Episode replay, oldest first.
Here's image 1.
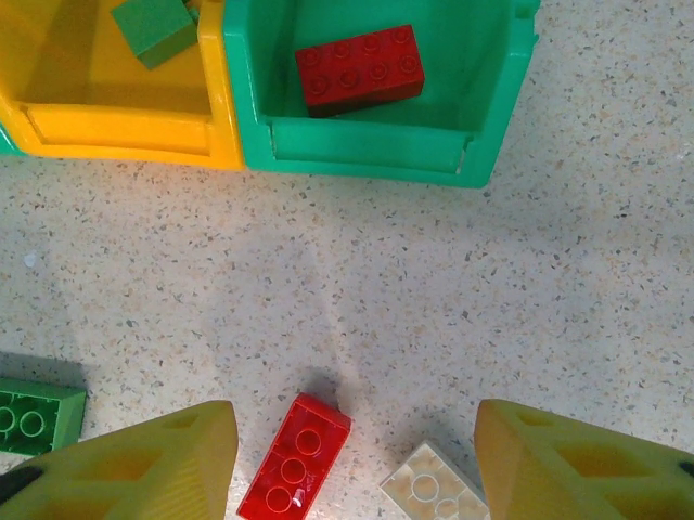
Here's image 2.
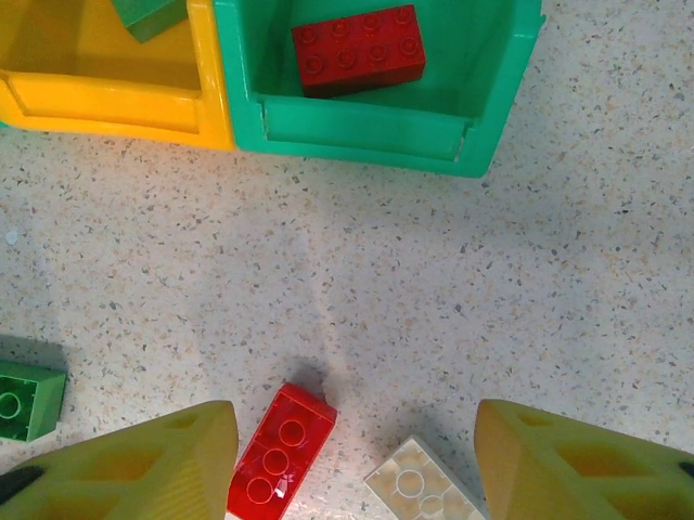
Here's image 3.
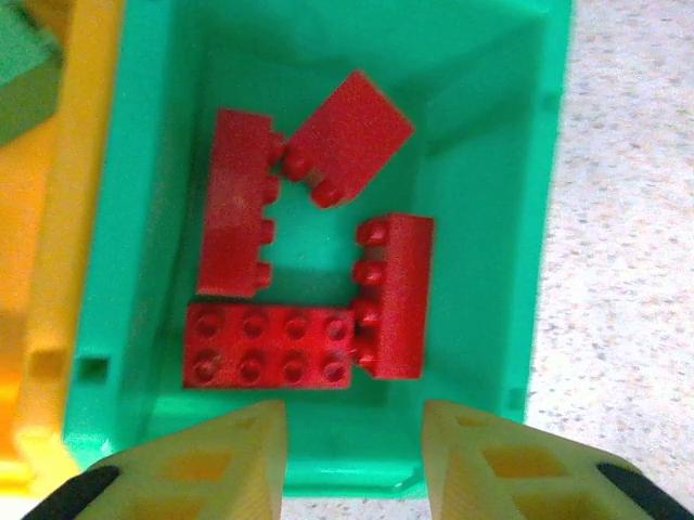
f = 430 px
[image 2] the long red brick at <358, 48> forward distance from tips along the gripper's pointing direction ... 0.170 metres.
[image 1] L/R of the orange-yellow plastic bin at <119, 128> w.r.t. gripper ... Left.
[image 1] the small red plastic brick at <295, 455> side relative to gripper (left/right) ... Left.
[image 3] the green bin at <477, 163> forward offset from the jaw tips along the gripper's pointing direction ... 0.086 metres.
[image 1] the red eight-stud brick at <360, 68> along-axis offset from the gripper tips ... 0.175 metres.
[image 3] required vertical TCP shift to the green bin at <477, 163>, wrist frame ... 0.037 metres up.
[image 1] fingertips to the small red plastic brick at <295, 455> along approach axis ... 0.078 metres.
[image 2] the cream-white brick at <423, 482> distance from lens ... 0.200 metres.
